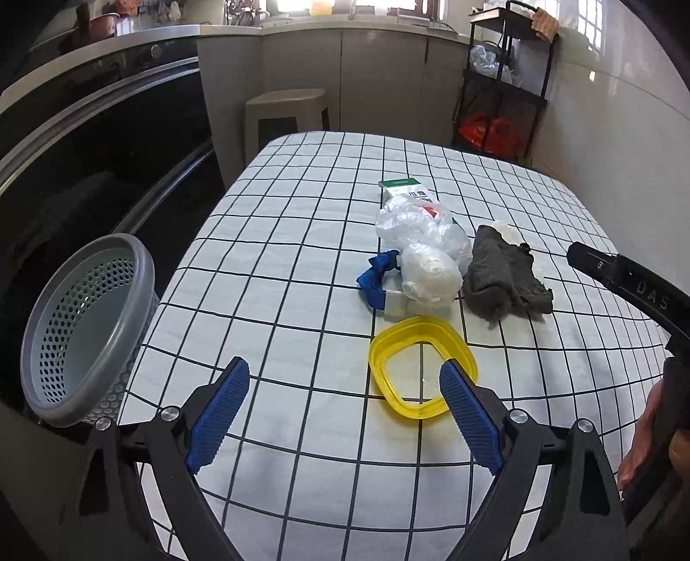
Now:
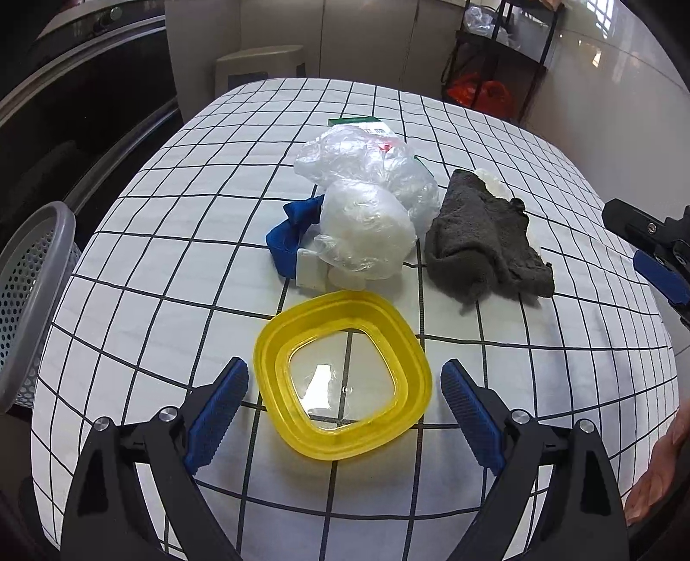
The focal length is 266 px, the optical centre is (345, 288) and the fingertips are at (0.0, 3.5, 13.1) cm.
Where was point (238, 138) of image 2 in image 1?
[302, 193]
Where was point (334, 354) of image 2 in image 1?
[413, 358]
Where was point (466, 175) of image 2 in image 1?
[488, 229]
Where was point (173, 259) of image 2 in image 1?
[277, 295]
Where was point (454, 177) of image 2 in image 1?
[479, 231]
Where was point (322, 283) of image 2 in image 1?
[402, 312]
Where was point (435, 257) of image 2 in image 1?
[471, 292]
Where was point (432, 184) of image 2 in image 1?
[467, 241]
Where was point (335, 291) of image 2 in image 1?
[412, 316]
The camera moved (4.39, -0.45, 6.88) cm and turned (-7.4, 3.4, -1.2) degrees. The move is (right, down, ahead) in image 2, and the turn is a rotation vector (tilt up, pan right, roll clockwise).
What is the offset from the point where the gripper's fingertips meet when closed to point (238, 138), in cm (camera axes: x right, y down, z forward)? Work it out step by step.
In image 1: (302, 193)
Lens distortion: too large to triangulate
Depth by eye ≈ 23.8 cm
Right of the camera ≈ -11.6 cm
Down from the camera ≈ -16.4 cm
From the fingertips = (right, down, depth) - fingertips = (-11.6, -16.4, 23.8) - (0.0, 3.5, 13.1) = (-11.6, -19.9, 10.7) cm
Between the fingers? no
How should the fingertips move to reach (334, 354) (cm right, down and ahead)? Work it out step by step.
In image 1: (413, 358)
Lens distortion: too large to triangulate
Depth by eye ≈ 12.8 cm
Right of the camera = (x - centre x) · depth / focal length = (334 - 345) · 12.8 / 266 = -0.5 cm
Down from the camera = (y - centre y) · depth / focal length = (354 - 288) · 12.8 / 266 = 3.2 cm
From the fingertips = (right, down, depth) - fingertips = (-0.5, 3.2, 12.8) - (0.0, 3.5, 13.1) = (-0.5, -0.3, -0.3) cm
Between the fingers? yes
